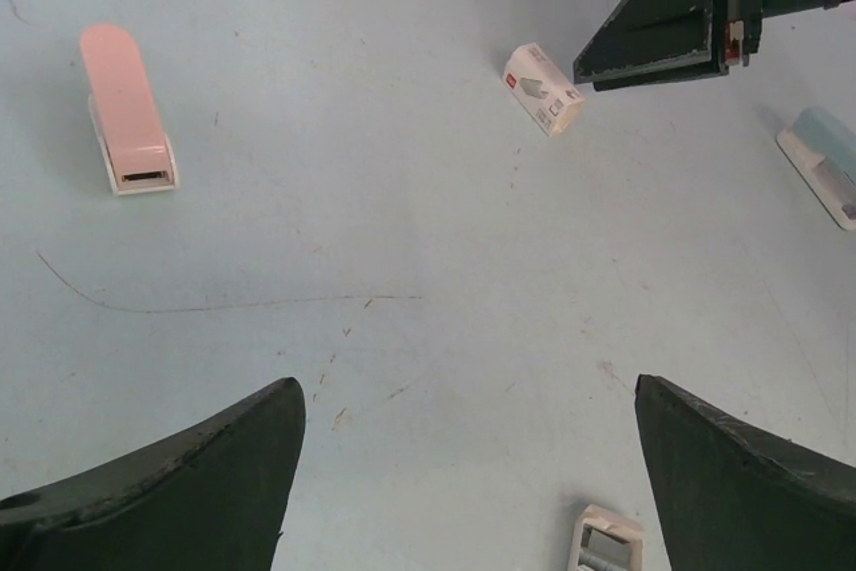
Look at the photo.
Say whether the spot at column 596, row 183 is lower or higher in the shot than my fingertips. Higher.
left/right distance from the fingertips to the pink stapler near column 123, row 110 Left by 14.7 centimeters.
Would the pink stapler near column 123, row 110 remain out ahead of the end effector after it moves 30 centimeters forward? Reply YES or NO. NO.
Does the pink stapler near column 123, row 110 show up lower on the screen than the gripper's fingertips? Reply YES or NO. NO.
